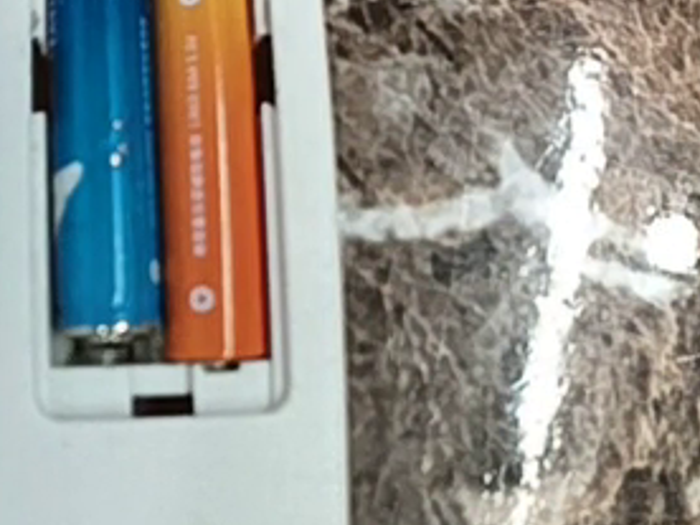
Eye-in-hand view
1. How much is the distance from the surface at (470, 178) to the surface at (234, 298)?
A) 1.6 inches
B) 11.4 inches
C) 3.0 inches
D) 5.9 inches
A
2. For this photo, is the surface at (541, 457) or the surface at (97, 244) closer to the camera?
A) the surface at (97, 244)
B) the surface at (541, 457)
A
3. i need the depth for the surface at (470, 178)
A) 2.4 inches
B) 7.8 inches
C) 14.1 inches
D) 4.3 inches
D
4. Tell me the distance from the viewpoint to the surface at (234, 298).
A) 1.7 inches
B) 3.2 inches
B
